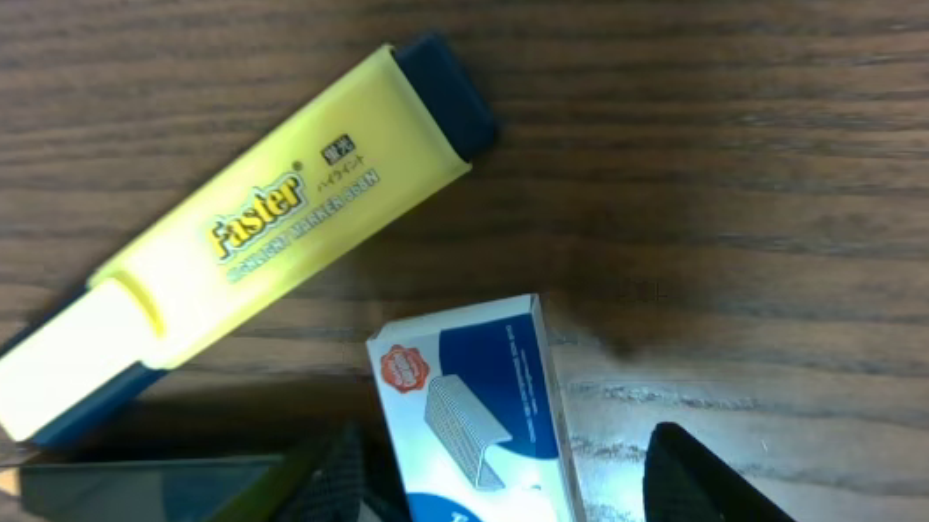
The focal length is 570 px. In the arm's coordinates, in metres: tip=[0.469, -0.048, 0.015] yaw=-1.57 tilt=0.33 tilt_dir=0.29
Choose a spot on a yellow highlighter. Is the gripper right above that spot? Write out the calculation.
Yellow highlighter: pixel (381, 141)
Spot straight below the gripper: (496, 434)
Gap right in the picture ≈ -0.020 m
Gap up in the picture ≈ 0.051 m
Picture right, in the arm's axes = (cos(yaw), sin(yaw)) = (cos(-1.57), sin(-1.57)) = (0.001, -1.000)
Picture up, in the arm's axes = (-sin(yaw), cos(yaw)) = (1.000, 0.001)
Move = gap right × picture right + gap up × picture up = -0.020 × (0.001, -1.000) + 0.051 × (1.000, 0.001) = (0.051, 0.020) m
Target = tip + move = (0.469, -0.048) + (0.051, 0.020) = (0.520, -0.028) m
Length of the move = √(0.051² + 0.020²) = 0.055 m
Lined up (within 0.02 m)? 0.055 ≥ 0.02, so no
